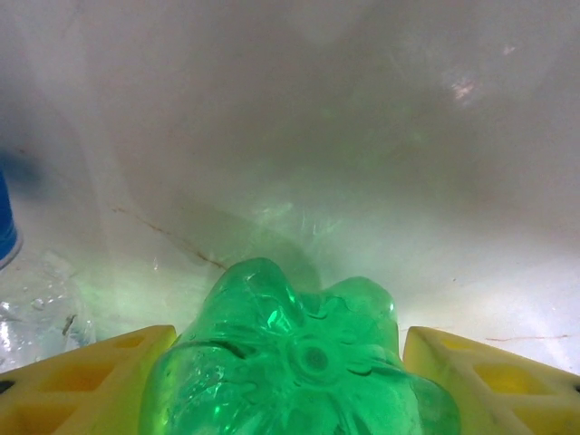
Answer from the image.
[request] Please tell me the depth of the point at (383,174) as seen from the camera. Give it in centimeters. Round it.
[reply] The point at (383,174) sits about 8 centimeters away.
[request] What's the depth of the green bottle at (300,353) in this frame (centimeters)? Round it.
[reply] The green bottle at (300,353) sits about 7 centimeters away.
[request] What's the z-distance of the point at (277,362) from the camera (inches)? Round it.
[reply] It's roughly 3 inches from the lens.
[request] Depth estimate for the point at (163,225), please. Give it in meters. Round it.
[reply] The point at (163,225) sits about 0.09 meters away.
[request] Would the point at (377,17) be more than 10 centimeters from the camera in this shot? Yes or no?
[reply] No.
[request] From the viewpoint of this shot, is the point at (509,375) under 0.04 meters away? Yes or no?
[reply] No.
